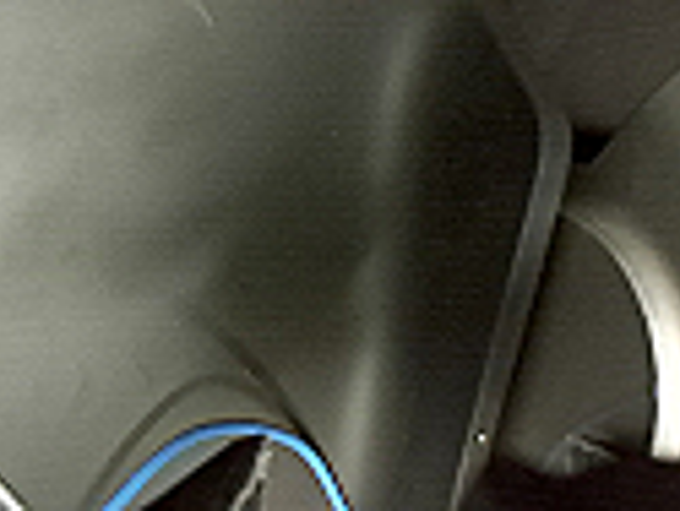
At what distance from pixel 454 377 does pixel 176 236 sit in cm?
9.9

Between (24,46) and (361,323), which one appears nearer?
(24,46)

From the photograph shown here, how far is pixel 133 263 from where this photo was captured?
14.5cm

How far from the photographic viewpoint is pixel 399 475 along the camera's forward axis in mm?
175

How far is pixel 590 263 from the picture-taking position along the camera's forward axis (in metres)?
0.133

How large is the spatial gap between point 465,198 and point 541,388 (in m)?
0.063

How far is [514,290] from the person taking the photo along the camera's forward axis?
0.143 meters

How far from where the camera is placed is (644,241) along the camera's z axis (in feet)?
0.402

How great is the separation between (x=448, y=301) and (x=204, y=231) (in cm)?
8.1

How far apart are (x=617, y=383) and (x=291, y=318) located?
0.319 feet

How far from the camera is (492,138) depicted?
14.4 cm

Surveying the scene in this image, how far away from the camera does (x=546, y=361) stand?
0.485ft

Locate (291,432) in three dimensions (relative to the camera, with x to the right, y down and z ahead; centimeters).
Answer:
(-1.7, 6.3, 17.1)

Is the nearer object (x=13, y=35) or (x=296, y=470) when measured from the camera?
(x=13, y=35)

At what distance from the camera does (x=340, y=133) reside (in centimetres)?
15.8

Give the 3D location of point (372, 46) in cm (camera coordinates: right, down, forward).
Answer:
(1.0, -6.6, 15.5)

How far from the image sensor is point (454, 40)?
0.152 metres

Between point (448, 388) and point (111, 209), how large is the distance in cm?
11.9

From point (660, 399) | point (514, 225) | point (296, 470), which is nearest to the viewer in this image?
point (660, 399)

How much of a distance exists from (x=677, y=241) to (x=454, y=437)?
88mm

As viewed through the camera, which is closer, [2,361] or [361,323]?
[2,361]

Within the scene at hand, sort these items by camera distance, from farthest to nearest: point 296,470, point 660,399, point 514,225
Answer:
point 296,470 > point 514,225 > point 660,399

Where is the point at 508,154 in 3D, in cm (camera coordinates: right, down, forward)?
(4.8, -2.9, 14.0)
